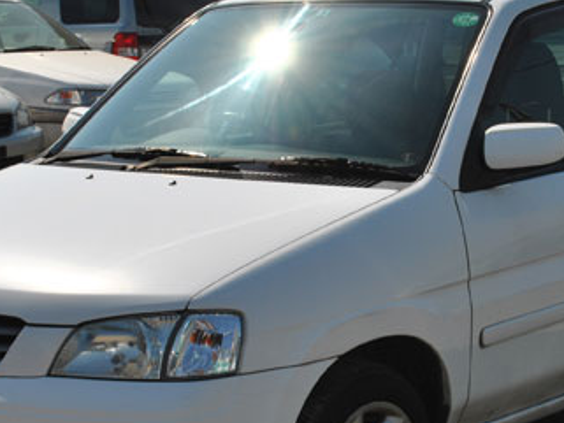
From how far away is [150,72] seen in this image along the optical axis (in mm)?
5312

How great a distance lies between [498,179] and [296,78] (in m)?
0.82

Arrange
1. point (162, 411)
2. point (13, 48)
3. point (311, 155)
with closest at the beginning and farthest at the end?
point (162, 411), point (311, 155), point (13, 48)

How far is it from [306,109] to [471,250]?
786mm

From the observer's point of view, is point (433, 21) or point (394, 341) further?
point (433, 21)

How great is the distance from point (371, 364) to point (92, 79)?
8200 millimetres

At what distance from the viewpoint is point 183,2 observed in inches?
574

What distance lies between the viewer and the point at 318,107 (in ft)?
15.2

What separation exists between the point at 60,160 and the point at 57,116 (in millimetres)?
6892

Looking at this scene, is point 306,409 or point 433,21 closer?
point 306,409

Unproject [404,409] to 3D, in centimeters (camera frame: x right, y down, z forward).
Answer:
(34, 56, 400)

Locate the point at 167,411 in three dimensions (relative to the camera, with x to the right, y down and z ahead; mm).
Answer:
(-277, 485, 3461)

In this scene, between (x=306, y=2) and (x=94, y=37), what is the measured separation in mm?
9711

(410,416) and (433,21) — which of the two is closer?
(410,416)

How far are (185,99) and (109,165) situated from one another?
43cm

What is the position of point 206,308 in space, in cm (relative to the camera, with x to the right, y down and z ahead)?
(-19, 24, 356)

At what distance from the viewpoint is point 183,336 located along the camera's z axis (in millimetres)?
3540

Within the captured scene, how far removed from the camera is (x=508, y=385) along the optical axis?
4399mm

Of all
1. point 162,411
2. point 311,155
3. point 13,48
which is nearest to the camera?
point 162,411

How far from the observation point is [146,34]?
46.9ft

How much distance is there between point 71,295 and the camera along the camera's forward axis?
11.9 feet

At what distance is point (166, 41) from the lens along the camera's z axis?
18.0ft

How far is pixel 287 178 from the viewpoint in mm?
4359
